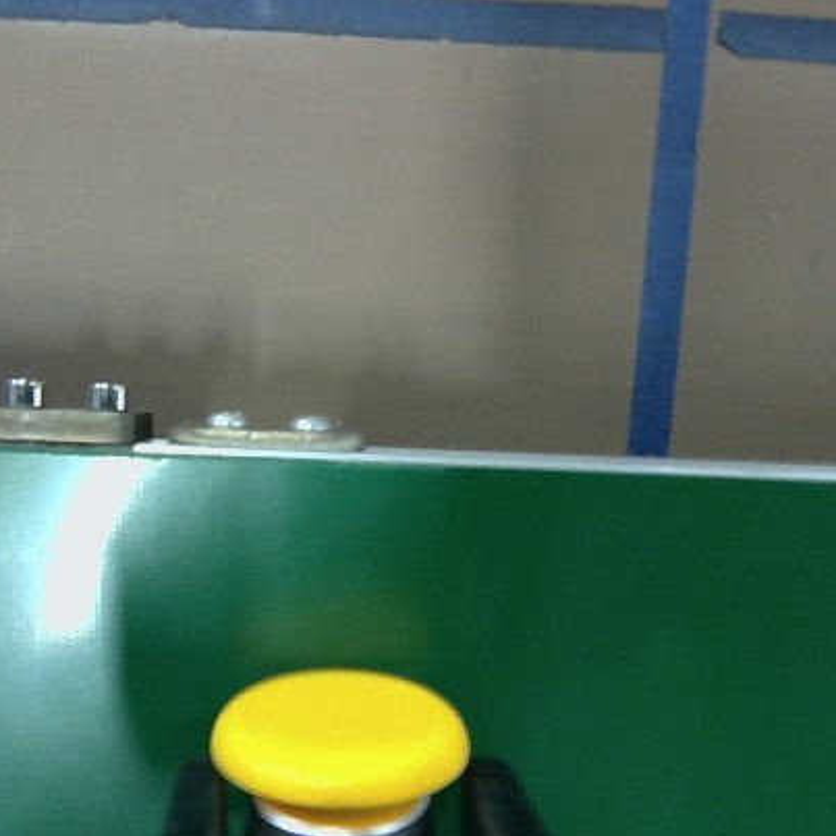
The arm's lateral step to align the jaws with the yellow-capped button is 0.4 centimeters to the left.
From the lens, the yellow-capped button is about 14.9 centimeters away.
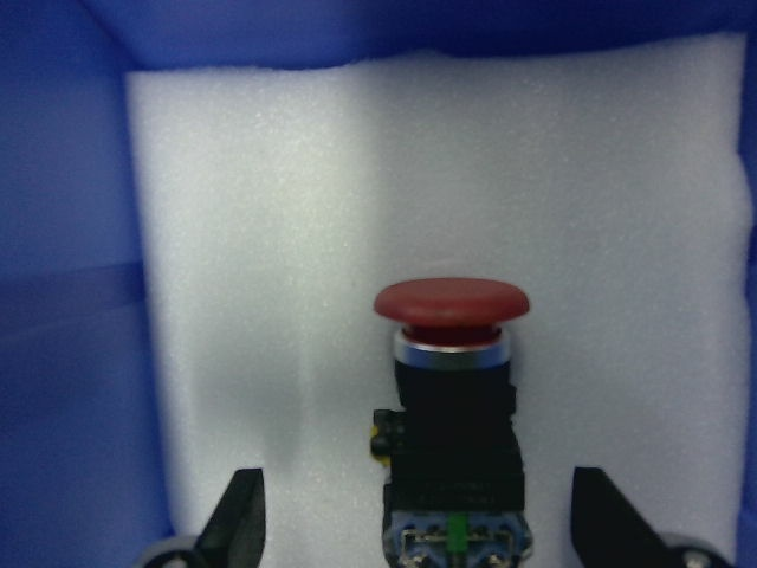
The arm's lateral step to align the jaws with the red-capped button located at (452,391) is 0.5 centimeters to the right.
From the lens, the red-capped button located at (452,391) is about 13.1 centimeters away.
